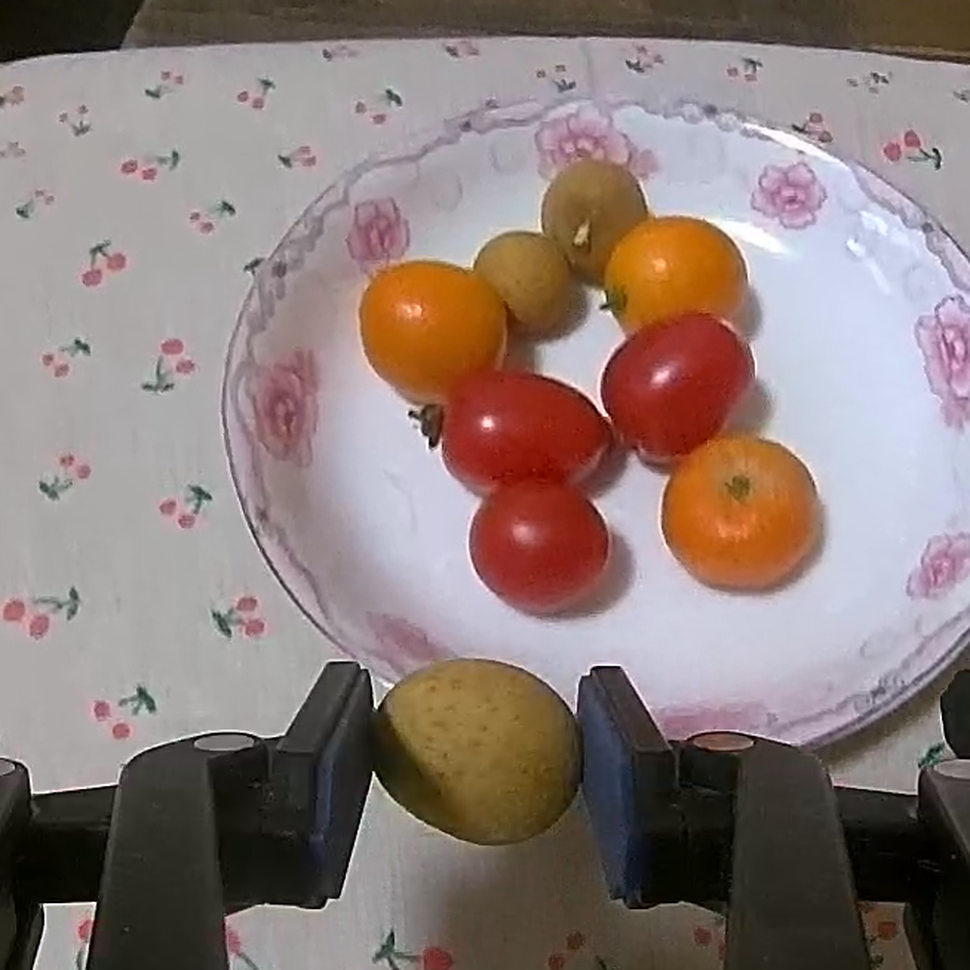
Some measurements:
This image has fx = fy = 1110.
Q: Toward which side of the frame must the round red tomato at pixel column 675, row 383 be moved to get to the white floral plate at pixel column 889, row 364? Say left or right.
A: right
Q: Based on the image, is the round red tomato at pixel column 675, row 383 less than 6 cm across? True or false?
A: True.
